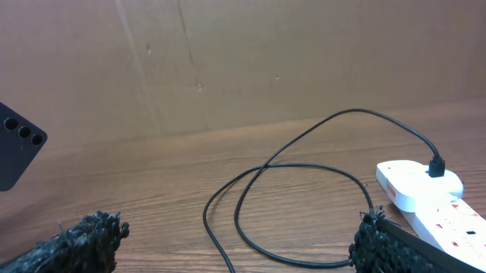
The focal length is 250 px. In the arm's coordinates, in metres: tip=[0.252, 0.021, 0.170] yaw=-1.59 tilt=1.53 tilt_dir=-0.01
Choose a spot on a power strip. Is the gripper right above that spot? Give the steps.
Power strip: pixel (448, 224)
Spot straight below the gripper: below the image
Offset right in the image ≈ 0.193 m
Offset up in the image ≈ 0.121 m
Image right, in the arm's axes = (cos(yaw), sin(yaw)) = (cos(-1.59), sin(-1.59)) = (-0.019, -1.000)
Image up, in the arm's axes = (-sin(yaw), cos(yaw)) = (1.000, -0.019)
Move = offset right * image right + offset up * image up = 0.193 * (-0.019, -1.000) + 0.121 * (1.000, -0.019) = (0.117, -0.195) m
Goal = tip + move = (0.252, 0.021) + (0.117, -0.195) = (0.369, -0.174) m
Length of the move = sqrt(0.117^2 + (-0.195)^2) = 0.227 m
Lined up (within 0.02 m)? 0.227 >= 0.02, so no
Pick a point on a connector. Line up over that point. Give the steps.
Connector: pixel (437, 163)
Spot straight below the gripper: below the image
Offset right in the image ≈ 0.199 m
Offset up in the image ≈ 0.159 m
Image right, in the arm's axes = (cos(yaw), sin(yaw)) = (cos(-1.59), sin(-1.59)) = (-0.019, -1.000)
Image up, in the arm's axes = (-sin(yaw), cos(yaw)) = (1.000, -0.019)
Move = offset right * image right + offset up * image up = 0.199 * (-0.019, -1.000) + 0.159 * (1.000, -0.019) = (0.155, -0.202) m
Goal = tip + move = (0.252, 0.021) + (0.155, -0.202) = (0.407, -0.181) m
Length of the move = sqrt(0.155^2 + (-0.202)^2) = 0.255 m
Lined up already (within 0.02 m)? 0.255 >= 0.02, so no
